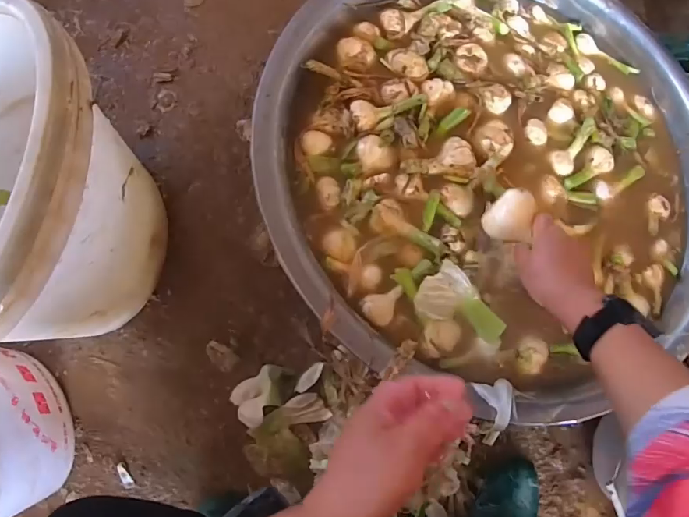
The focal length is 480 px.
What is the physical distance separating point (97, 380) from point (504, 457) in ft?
1.903

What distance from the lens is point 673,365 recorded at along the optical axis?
33.9 centimetres

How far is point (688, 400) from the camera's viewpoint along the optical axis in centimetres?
27.7

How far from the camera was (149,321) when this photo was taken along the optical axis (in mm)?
623

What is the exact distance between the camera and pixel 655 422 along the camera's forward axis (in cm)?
28.9

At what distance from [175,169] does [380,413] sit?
20.29 inches

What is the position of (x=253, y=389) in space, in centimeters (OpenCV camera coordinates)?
(-12.1, 16.8, 59.9)

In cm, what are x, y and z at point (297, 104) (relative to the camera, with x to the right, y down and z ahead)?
(-6.0, -18.3, 55.8)

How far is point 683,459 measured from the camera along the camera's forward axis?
25.2cm

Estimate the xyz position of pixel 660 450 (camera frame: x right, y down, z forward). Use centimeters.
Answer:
(22.5, 14.4, 27.6)

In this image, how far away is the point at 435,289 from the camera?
51.1 centimetres

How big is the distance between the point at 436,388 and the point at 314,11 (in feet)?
1.546

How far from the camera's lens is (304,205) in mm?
538

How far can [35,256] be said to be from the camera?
28.5 centimetres

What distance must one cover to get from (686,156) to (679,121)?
2.52 inches

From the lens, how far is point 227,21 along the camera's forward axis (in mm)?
708
